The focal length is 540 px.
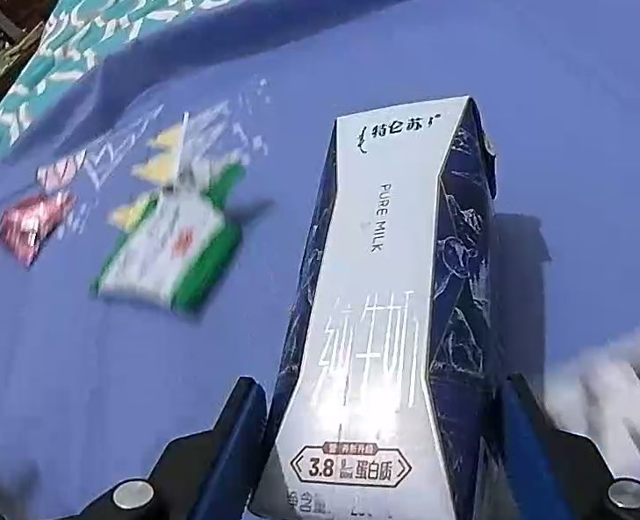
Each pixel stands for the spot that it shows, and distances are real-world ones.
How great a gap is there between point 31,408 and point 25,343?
0.174ft

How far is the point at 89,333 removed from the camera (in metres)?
0.253

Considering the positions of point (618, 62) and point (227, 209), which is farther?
point (227, 209)

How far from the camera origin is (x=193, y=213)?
25.7 centimetres

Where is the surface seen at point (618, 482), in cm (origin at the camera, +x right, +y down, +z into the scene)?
(4.4, 3.4, 6.8)

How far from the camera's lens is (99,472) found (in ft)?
0.632

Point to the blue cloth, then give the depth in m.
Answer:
[600, 95], 0.204 m

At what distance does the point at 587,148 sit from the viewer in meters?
0.188

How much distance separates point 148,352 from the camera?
0.733 ft

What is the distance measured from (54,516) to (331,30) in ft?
1.147

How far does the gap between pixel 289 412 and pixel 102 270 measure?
20.3 centimetres

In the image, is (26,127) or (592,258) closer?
(592,258)

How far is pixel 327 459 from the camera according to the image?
96 millimetres

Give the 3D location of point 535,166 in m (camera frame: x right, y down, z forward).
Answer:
(0.082, -0.036, 0.194)

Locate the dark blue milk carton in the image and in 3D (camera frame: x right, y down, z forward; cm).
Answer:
[399, 314], at (1.5, 1.1, 10.6)

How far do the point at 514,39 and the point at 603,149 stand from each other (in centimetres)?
10.7

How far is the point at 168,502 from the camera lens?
7.4 cm

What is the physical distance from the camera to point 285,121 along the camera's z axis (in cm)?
30.3

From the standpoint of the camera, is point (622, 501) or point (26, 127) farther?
point (26, 127)
